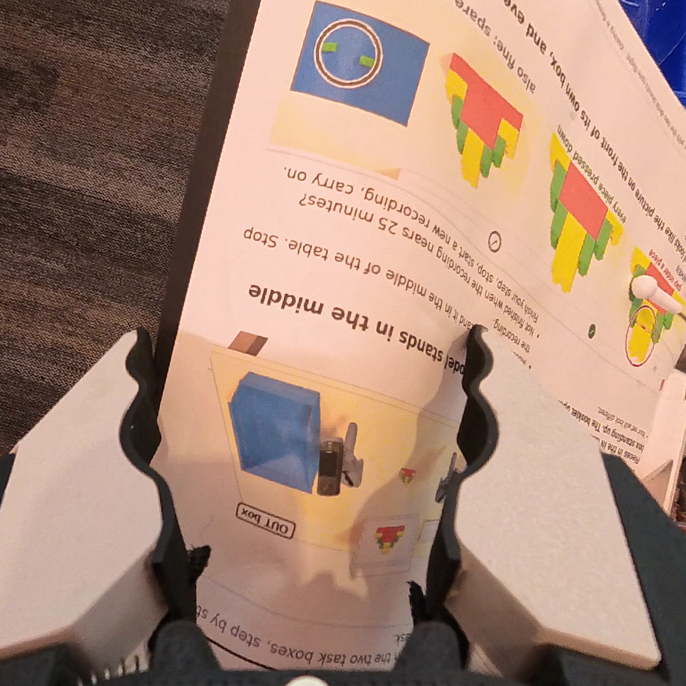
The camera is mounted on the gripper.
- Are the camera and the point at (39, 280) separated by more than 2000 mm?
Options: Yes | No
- No
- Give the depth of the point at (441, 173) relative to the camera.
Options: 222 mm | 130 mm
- 130 mm
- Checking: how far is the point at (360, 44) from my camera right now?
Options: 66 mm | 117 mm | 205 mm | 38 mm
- 117 mm
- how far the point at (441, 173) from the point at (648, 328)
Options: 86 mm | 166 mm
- 166 mm
